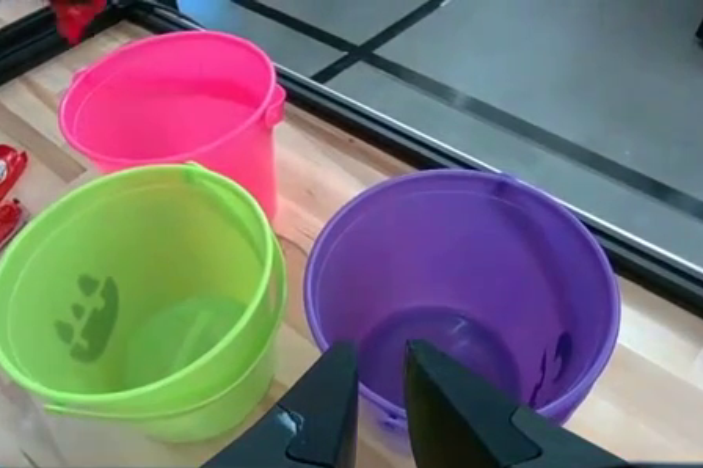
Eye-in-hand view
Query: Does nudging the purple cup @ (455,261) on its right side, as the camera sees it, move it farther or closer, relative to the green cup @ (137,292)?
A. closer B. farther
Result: A. closer
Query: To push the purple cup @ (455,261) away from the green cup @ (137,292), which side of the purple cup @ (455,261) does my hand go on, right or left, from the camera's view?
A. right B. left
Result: B. left
